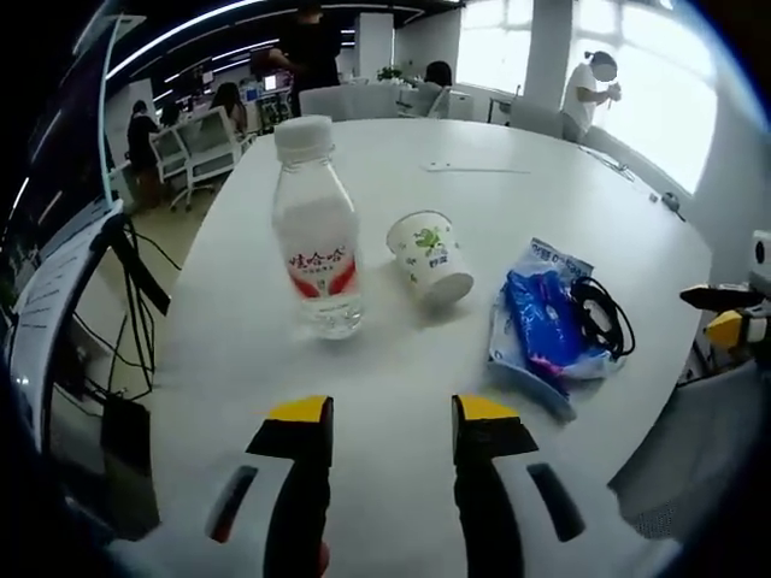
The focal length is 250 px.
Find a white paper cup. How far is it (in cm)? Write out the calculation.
Pixel: (424, 246)
Edges: (408, 214), (454, 300)
Size in pixels = √((454 − 408)² + (300 − 214)²) = 98 px
Physical size ≈ 9.6 cm
Depth = focal length × physical size ÷ size in pixels = 250 × 9.6 ÷ 98 = 24.5 cm
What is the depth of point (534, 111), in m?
1.27
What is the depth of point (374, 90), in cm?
89.2
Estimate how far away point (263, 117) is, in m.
3.37
